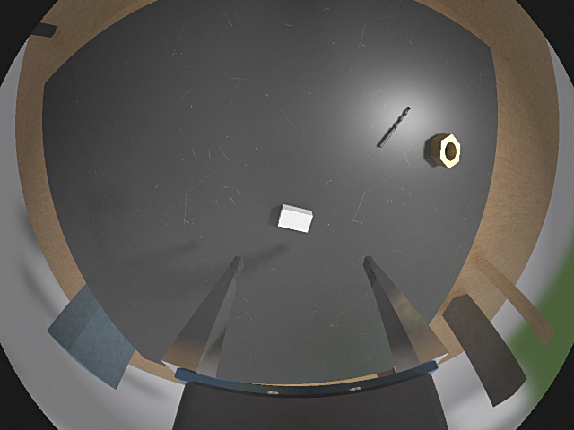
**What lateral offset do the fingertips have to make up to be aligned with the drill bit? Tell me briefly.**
My estimate is 4.1 inches right.

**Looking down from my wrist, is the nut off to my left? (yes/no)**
no

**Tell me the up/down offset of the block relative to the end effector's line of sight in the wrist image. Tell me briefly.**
Looks like 0.4 inches up.

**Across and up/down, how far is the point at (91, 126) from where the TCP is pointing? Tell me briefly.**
Shift 12.4 inches left and 6.1 inches up.

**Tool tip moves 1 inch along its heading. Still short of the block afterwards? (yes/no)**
yes

